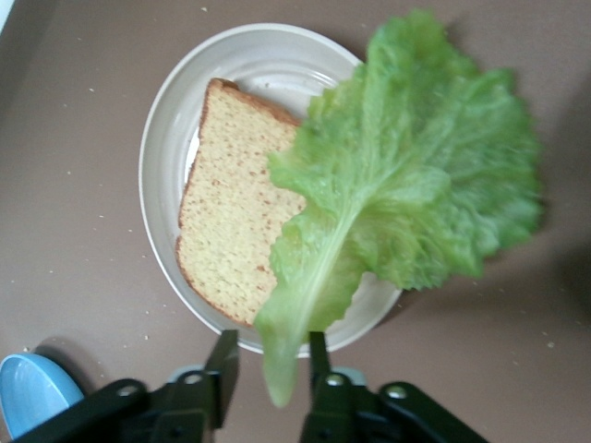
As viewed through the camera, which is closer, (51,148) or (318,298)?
(318,298)

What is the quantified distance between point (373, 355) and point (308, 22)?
0.685 feet

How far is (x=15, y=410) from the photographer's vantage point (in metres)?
0.48

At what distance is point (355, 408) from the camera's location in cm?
10.9

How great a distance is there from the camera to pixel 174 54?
26.3 cm

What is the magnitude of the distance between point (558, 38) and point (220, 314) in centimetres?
24.6

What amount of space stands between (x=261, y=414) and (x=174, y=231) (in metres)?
0.16

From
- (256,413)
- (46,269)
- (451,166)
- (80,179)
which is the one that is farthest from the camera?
(46,269)

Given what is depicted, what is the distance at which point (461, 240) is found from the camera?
15.3 cm

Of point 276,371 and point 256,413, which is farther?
point 256,413

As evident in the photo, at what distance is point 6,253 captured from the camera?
449 millimetres

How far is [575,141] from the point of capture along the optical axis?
15.9cm

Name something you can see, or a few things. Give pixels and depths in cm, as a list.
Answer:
- beige plate (166, 139): 25.4 cm
- green lettuce leaf (416, 176): 15.6 cm

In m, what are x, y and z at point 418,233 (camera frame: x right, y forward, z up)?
(0.055, 0.162, -0.005)

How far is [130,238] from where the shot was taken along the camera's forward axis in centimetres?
32.5

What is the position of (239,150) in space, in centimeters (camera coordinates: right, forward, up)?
(-3.6, 22.2, 4.5)

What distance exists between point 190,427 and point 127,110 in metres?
0.28

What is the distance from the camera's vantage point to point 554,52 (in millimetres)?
158
